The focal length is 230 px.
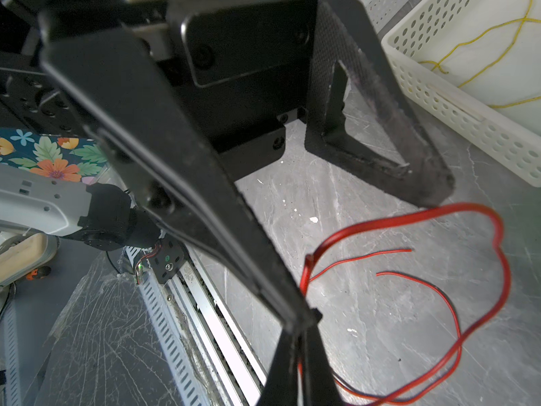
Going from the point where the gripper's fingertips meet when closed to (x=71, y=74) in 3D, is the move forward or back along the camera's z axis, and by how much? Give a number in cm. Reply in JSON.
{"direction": "back", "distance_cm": 3.6}

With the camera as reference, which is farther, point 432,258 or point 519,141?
point 432,258

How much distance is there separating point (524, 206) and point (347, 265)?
21.3cm

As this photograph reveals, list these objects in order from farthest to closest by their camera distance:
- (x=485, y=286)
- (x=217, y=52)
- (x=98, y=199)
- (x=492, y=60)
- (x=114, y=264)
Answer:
(x=114, y=264), (x=98, y=199), (x=492, y=60), (x=485, y=286), (x=217, y=52)

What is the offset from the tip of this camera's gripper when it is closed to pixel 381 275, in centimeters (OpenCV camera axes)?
(13.5, 3.9, 19.0)

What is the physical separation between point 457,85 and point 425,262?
9.59 inches

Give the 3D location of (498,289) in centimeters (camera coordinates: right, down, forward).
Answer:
(25.1, 8.9, 22.6)

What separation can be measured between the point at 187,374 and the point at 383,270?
1.102 ft

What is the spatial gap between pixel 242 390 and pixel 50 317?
1.726ft

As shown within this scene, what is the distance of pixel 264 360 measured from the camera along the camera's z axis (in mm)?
329

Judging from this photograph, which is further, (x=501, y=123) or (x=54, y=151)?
(x=54, y=151)

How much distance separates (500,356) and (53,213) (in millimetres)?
551

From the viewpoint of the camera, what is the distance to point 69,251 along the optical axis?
63.1cm

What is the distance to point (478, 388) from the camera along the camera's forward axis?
215 millimetres

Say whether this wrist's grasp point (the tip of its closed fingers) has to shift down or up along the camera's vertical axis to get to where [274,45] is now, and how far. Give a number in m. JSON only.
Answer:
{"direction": "up", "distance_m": 0.102}

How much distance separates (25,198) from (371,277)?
0.442 meters

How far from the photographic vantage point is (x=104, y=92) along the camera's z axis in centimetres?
6.0

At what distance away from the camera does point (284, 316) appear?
0.221 feet

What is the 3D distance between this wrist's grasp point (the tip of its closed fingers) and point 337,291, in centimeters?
23.4

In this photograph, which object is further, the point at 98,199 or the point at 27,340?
the point at 27,340

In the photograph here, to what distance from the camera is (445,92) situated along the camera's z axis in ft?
0.770

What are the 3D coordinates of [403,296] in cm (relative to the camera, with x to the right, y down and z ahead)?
(16.5, 10.8, 26.7)

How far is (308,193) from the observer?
1.208 feet

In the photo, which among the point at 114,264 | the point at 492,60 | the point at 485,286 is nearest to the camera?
the point at 485,286

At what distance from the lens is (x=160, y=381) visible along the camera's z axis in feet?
1.296

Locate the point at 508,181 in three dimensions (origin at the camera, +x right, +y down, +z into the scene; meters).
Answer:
(0.289, -0.024, 0.246)

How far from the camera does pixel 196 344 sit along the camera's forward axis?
38.6cm
